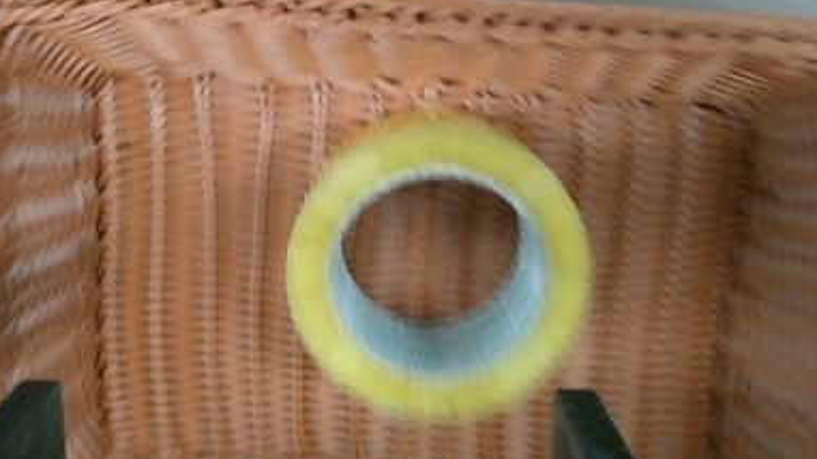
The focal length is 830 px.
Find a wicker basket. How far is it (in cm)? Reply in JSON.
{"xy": [149, 121], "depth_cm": 34.7}
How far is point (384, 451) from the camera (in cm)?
36.7
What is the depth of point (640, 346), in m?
0.360
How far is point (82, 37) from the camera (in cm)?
30.6
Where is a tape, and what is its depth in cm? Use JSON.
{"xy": [464, 367], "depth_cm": 31.6}
